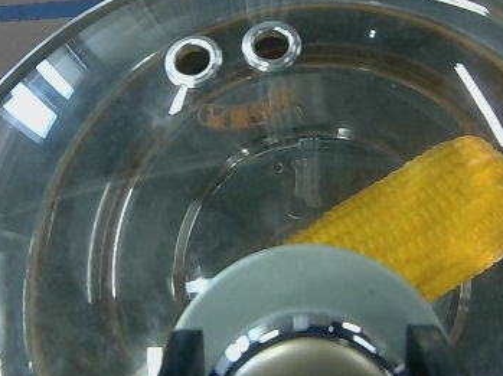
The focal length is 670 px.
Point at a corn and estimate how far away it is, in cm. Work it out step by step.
Position in the image: (440, 219)
Opposite edges: (385, 177), (452, 288)
Span in pixels = √((452 − 385)² + (288 − 177)²) = 130 px
Physical span ≈ 4.8 cm
Depth = focal length × physical span / span in pixels = 670 × 4.8 / 130 = 24.7 cm
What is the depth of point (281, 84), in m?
0.239
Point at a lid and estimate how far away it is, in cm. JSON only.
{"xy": [241, 90], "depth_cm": 23.9}
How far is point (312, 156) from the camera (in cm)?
25.3
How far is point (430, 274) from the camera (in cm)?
24.7
